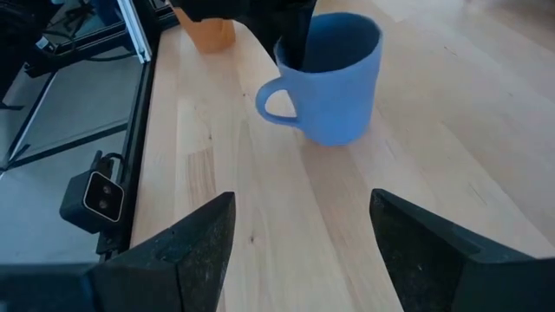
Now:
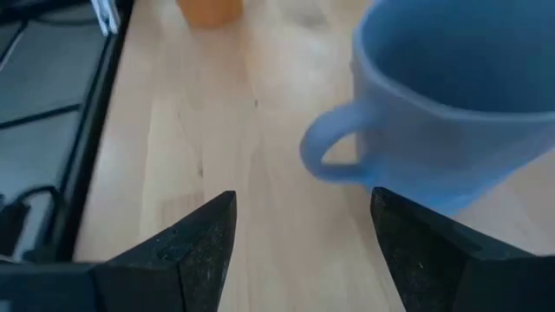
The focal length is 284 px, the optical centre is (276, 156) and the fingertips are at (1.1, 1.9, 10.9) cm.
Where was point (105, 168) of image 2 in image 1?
[151, 142]
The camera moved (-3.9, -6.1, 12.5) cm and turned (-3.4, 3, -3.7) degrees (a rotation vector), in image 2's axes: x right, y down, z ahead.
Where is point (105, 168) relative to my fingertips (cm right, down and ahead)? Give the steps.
Same point in image 1: (151, 142)
Lens distortion: small
Corrected for the turn = (151, 142) rotated by (3.4, -3, 3.7) degrees = (134, 116)
Shift in y = 116 - 168 = -52 px
Pixels from centre = 116 - 156 = -40 px
Depth = (focal length · move down - pixels from centre · move ahead) / shift = (284 · (-6.1) - (-40) · 12.5) / (-52) = (-1732.4 - (-500)) / (-52) = -1232.4 / (-52) = 23.7 cm
Right of the camera = (x - centre x) · depth / focal length = (105 - 276) · 23.7 / 284 = -14.3 cm
Down from the camera = (y - centre y) · depth / focal length = (168 - 156) · 23.7 / 284 = 1.0 cm
From the fingertips = (right, down, depth) - fingertips = (-14.3, 1.0, 23.7) - (1.1, 1.9, 10.9) = (-15.4, -0.9, 12.8) cm
Would the fingertips close on that exact spot? no
